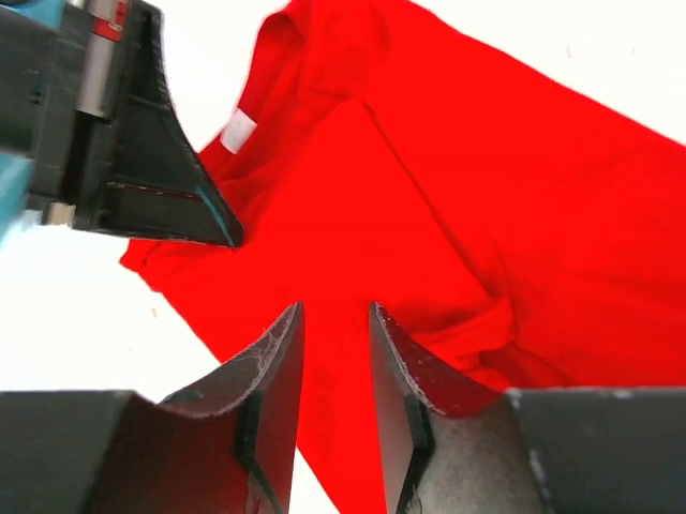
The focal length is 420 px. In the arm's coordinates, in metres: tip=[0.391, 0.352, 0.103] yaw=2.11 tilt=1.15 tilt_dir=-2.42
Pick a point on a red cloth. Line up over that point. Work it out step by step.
Red cloth: at (415, 174)
Going straight down, the gripper lands at: (393, 331)
Error right in the image ≈ 0.016 m
Error up in the image ≈ 0.086 m
Image right, in the arm's axes = (cos(yaw), sin(yaw)) = (cos(2.11), sin(2.11)) = (-0.513, 0.858)
Image up, in the arm's axes = (-sin(yaw), cos(yaw)) = (-0.858, -0.513)
Move = error right × image right + error up × image up = 0.016 × (-0.513, 0.858) + 0.086 × (-0.858, -0.513) = (-0.082, -0.030) m
Goal = tip + move = (0.391, 0.352) + (-0.082, -0.030) = (0.309, 0.322) m
Length of the move = √((-0.082)² + (-0.030)²) = 0.087 m
Lined up to begin with (within 0.02 m)? 0.087 ≥ 0.02, so no
